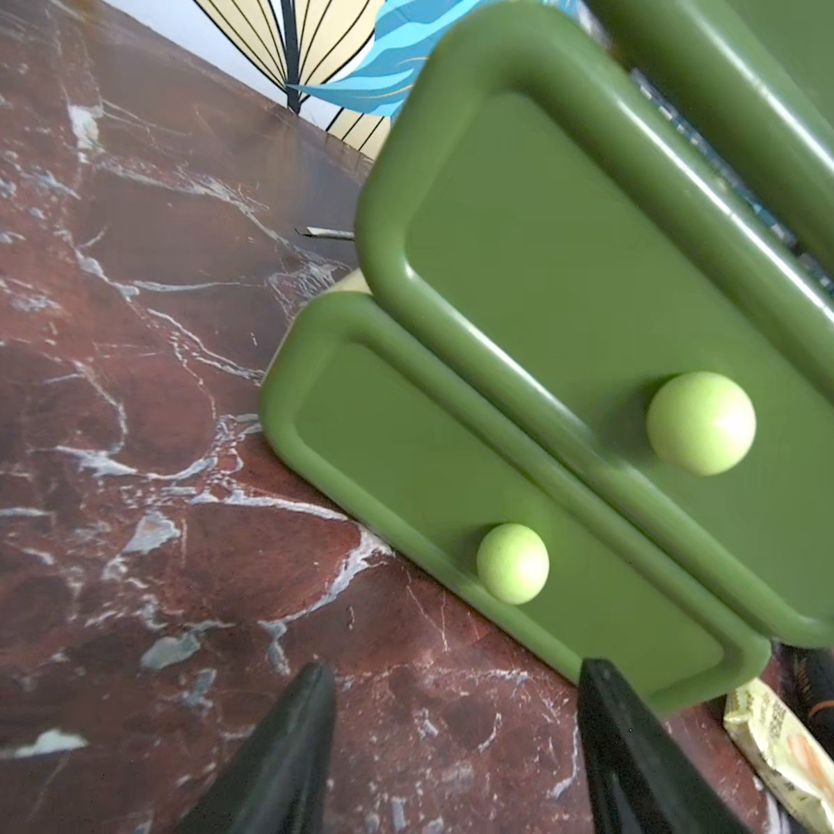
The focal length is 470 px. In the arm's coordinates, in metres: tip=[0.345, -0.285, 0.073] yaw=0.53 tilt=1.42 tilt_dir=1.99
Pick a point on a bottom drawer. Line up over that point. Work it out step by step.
Bottom drawer: pixel (439, 491)
Spot straight below the gripper: (317, 768)
Gap right in the image ≈ 0.008 m
Gap up in the image ≈ 0.067 m
Image right, in the arm's axes = (cos(yaw), sin(yaw)) = (cos(0.53), sin(0.53)) = (0.863, 0.506)
Image up, in the arm's axes = (-sin(yaw), cos(yaw)) = (-0.506, 0.863)
Move = gap right * image right + gap up * image up = 0.008 * (0.863, 0.506) + 0.067 * (-0.506, 0.863) = (-0.027, 0.062) m
Goal = tip + move = (0.345, -0.285) + (-0.027, 0.062) = (0.318, -0.223) m
Length of the move = sqrt((-0.027)^2 + 0.062^2) = 0.068 m
Lined up to begin with (within 0.02 m)? 0.068 >= 0.02, so no
